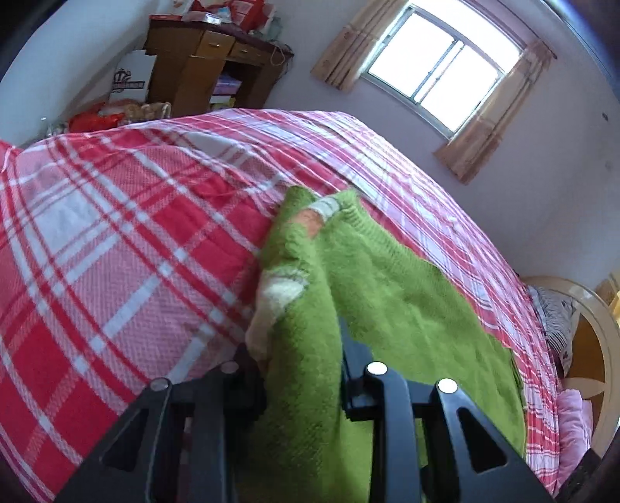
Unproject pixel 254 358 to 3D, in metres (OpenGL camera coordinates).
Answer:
(-0.019, -0.038, -0.089)

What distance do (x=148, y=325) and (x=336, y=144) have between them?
0.48 m

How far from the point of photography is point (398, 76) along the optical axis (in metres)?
1.35

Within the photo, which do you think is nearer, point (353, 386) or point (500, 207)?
point (353, 386)

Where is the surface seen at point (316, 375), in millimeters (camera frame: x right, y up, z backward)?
(5, -37, -73)

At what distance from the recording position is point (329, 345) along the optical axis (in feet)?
0.27

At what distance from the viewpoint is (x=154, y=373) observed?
78 millimetres

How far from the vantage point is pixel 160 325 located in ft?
0.30

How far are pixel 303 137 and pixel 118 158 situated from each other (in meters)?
0.31

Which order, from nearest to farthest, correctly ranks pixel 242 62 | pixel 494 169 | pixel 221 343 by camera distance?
pixel 221 343 → pixel 242 62 → pixel 494 169

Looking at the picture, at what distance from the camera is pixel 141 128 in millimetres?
168

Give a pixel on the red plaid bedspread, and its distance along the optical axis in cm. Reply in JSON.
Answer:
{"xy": [116, 247], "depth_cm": 9.8}

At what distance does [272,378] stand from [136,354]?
0.06 metres

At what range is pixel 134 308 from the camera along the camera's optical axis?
8.9 centimetres

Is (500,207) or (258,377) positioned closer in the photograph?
(258,377)

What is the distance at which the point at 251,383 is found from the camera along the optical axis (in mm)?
77

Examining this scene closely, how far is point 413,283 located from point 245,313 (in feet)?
0.53

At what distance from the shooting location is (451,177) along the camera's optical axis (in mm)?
1606
